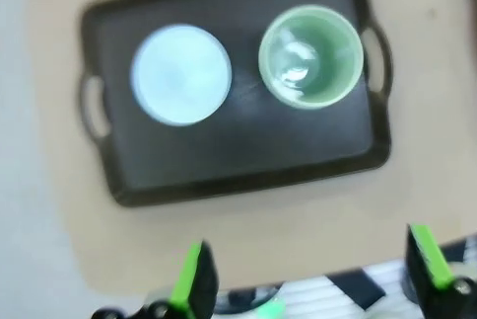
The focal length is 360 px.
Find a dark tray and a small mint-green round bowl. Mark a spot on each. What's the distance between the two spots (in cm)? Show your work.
Dark tray: at (257, 143), depth: about 48.2 cm
Small mint-green round bowl: at (332, 54), depth: about 36.9 cm
Offset in the image plane: about 13.3 cm
Depth offset = 48.2 - 36.9 = 11.3 cm
Total distance = sqrt(offset in the image plane^2 + depth offset^2) = sqrt(13.3^2 + 11.3^2) = 17.5 cm
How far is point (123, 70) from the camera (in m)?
0.440
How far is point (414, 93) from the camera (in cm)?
52.1
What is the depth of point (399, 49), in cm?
51.0
